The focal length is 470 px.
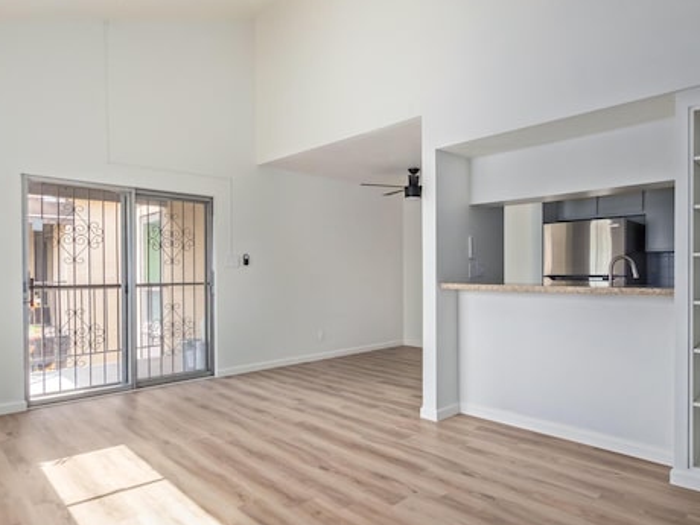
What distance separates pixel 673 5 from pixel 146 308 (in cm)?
505

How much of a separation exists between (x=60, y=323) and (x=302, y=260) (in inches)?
114

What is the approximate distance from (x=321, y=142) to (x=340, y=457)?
315 centimetres

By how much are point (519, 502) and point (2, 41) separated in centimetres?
533

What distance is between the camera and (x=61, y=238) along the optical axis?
4506 millimetres

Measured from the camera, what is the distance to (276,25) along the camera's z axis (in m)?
5.56

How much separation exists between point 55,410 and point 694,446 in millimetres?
4891

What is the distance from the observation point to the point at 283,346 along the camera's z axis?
6.17 m

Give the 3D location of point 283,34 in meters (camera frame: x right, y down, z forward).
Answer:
(-0.77, -2.65, 5.46)

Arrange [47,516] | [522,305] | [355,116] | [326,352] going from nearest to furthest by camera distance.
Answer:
[47,516] → [522,305] → [355,116] → [326,352]

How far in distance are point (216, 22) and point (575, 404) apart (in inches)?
213

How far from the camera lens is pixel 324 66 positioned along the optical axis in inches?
193

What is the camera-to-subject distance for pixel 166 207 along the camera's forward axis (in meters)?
5.23

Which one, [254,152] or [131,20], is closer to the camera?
[131,20]

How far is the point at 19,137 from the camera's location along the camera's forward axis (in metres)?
4.22

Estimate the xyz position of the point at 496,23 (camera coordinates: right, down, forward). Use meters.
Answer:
(1.08, -1.76, 3.46)

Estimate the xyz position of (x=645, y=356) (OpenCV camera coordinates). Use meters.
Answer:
(1.92, 0.61, 3.09)

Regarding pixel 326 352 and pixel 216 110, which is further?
pixel 326 352

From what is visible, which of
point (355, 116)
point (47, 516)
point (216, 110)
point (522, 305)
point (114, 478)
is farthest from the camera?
point (216, 110)

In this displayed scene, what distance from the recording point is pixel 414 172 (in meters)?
5.80

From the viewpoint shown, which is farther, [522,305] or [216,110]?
[216,110]

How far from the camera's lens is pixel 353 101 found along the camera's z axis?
4.56 m

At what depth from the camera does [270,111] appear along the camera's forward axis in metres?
5.69
